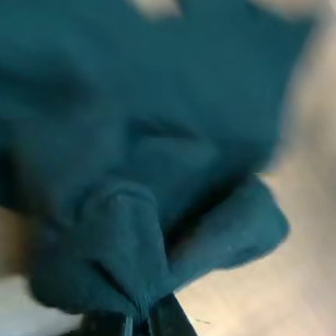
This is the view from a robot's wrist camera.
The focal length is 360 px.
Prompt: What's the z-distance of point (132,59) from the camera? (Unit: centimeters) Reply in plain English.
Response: About 34.4 centimeters from the camera.

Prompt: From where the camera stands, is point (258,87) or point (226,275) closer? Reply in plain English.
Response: It looks like point (226,275) is nearer.

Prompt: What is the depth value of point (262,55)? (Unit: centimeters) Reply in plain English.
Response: Looks like 45.3 centimeters.

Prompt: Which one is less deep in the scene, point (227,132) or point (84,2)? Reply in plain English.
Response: Point (84,2), I think.

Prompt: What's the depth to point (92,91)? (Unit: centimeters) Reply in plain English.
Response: Maybe 30.4 centimeters.

